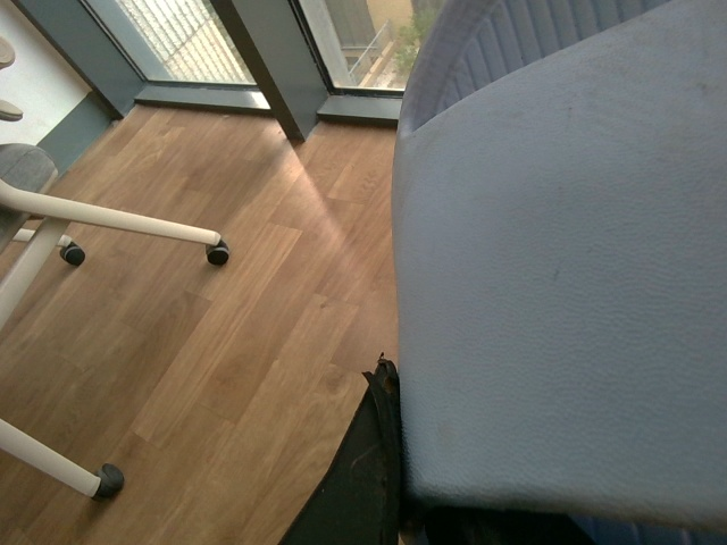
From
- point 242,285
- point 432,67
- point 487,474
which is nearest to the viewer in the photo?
point 487,474

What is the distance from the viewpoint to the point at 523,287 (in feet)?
0.21

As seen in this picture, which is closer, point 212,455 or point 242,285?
point 212,455

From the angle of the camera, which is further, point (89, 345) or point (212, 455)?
point (89, 345)

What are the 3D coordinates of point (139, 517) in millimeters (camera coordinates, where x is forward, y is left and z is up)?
(740, 369, -392)

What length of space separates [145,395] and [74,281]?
0.48 m

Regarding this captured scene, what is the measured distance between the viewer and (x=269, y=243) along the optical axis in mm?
1015

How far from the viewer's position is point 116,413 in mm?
876

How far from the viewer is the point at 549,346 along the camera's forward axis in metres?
0.06

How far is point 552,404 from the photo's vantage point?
60 millimetres

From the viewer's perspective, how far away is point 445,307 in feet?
0.23

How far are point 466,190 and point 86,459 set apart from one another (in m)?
1.00

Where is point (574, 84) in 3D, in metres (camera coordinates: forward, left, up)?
(0.071, -0.033, 0.031)

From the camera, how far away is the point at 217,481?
732 mm

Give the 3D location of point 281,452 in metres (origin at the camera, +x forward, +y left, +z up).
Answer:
(0.723, 0.131, -0.277)

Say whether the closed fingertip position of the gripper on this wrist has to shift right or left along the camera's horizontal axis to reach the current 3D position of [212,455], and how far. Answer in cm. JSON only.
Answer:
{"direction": "left", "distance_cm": 26.2}

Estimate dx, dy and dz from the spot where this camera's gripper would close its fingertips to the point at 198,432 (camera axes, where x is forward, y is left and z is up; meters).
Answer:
(0.692, 0.299, -0.248)

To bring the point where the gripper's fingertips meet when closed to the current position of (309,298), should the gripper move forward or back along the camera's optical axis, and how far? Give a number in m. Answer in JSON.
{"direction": "forward", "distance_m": 0.783}

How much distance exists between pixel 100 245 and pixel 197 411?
25.81 inches

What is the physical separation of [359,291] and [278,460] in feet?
1.07

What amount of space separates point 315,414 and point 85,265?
2.706 feet

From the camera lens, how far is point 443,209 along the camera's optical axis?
0.08m

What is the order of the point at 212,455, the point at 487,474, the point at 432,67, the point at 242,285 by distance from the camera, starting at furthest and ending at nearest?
the point at 242,285 > the point at 212,455 > the point at 432,67 > the point at 487,474

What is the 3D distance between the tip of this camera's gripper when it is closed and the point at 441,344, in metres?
0.03

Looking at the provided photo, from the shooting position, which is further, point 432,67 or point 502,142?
point 432,67

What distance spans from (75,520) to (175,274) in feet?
1.68

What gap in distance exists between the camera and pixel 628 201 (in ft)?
0.20
